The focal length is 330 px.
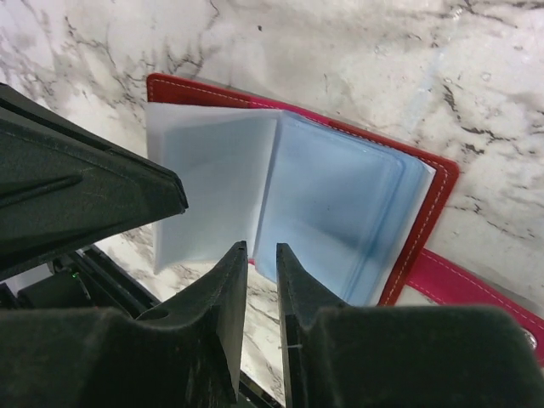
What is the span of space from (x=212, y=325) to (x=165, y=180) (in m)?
0.076

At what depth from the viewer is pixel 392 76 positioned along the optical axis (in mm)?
133

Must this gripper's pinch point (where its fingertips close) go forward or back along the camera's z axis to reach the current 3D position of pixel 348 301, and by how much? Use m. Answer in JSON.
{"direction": "forward", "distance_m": 0.027}

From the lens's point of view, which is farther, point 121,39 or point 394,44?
point 121,39

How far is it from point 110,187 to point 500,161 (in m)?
0.144

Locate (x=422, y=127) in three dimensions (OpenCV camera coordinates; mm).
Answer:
(59, -32, 133)

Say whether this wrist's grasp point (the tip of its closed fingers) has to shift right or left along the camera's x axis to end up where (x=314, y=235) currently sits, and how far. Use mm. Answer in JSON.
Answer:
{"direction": "right", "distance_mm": 27}

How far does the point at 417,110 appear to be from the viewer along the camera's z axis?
13.2 centimetres

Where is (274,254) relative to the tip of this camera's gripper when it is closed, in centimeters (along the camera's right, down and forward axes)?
(0.6, 0.9, 4.9)

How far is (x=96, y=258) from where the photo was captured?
15.25 inches

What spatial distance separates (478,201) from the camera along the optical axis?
130 mm

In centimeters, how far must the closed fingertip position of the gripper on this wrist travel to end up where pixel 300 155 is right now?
5.1

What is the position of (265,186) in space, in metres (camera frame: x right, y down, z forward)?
(-0.005, -0.011, 0.185)

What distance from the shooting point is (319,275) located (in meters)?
0.181

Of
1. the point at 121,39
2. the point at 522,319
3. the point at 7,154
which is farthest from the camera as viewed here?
the point at 121,39

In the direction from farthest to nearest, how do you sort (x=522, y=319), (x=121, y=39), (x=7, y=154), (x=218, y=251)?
(x=121, y=39), (x=218, y=251), (x=522, y=319), (x=7, y=154)

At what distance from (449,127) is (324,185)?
2.33 inches

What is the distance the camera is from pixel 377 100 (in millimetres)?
140

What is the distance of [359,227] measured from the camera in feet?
0.519

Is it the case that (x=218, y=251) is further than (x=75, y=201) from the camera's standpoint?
Yes

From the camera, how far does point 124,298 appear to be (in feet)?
1.180

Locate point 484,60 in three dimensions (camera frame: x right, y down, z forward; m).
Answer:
(0.073, -0.051, 0.114)

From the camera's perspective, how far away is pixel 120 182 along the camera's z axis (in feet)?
0.402

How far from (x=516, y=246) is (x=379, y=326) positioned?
0.127 meters

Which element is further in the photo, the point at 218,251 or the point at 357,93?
the point at 218,251

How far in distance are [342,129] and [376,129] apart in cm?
1.6

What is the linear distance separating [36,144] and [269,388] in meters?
0.234
